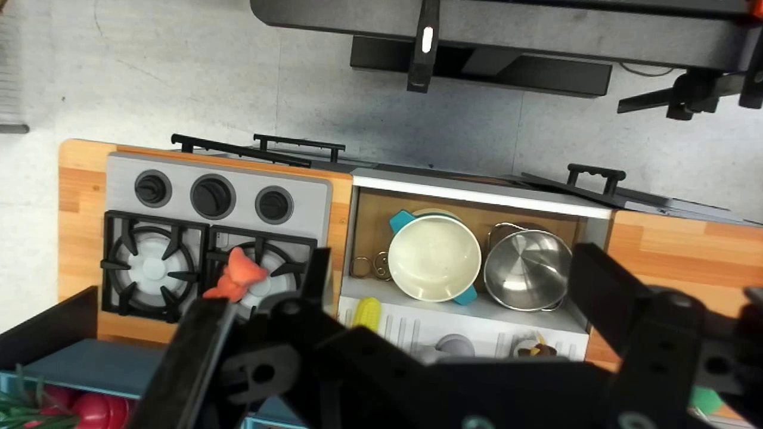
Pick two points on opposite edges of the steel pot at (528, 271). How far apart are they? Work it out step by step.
Real size ≈ 11.7 cm
Edge pixels: (522, 311), (531, 229)
Size in the image = sqrt((531 - 522)^2 + (311 - 229)^2) = 82 px
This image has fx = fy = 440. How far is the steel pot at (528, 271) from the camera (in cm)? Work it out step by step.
Depth = focal length * real size / size in the image = 440 * 11.7 / 82 = 62.8 cm
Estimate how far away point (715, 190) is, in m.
1.140
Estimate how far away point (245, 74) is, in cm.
113.7
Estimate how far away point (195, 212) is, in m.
0.555
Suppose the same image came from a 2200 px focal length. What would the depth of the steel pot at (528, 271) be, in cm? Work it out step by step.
Depth = focal length * real size / size in the image = 2200 * 11.7 / 82 = 313.9 cm
